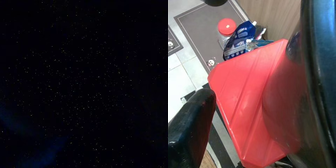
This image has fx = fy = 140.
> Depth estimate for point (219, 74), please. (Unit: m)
0.361 metres
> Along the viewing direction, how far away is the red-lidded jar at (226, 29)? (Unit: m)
0.826 metres
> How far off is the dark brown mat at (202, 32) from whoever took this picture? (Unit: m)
0.891 metres
